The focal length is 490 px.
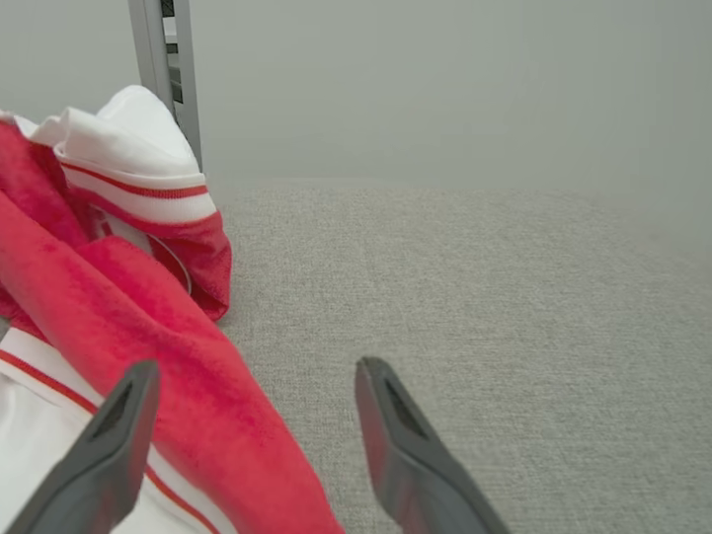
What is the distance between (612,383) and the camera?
0.229 m

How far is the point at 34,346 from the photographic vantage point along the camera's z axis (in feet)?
0.540

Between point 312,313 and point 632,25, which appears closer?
point 312,313

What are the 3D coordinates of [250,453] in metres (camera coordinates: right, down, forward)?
(-0.028, 0.050, 0.124)

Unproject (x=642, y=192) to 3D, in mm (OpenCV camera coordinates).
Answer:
(386, -97, 777)

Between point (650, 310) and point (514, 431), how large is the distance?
0.133 metres

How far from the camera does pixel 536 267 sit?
11.97 inches

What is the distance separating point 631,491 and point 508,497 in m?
0.046

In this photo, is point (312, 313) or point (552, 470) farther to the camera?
point (312, 313)

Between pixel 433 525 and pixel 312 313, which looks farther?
pixel 312 313

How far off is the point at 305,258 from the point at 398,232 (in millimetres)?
70

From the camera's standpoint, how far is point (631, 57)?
677 millimetres

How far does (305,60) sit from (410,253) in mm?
418

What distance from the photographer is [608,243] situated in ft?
1.153

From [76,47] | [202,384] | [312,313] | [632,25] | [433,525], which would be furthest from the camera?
[632,25]

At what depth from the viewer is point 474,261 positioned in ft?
0.992

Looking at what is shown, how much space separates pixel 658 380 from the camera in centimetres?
23.6

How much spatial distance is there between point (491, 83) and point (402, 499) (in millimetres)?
663

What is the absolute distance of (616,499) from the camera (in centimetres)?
17.8

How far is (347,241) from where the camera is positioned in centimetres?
30.4

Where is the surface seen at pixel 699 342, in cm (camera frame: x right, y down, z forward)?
(16.3, 3.8, 26.7)

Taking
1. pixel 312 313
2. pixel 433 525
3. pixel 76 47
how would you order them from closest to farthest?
pixel 433 525, pixel 312 313, pixel 76 47

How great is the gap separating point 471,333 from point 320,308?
0.233ft
